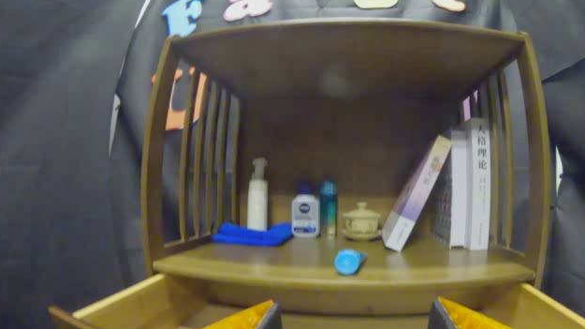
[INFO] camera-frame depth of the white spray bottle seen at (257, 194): 67.3 cm.
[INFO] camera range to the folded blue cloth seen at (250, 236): 56.6 cm.
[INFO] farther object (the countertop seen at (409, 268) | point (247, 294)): Point (247, 294).
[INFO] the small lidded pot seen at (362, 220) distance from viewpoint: 58.6 cm.
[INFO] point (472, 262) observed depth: 36.3 cm.
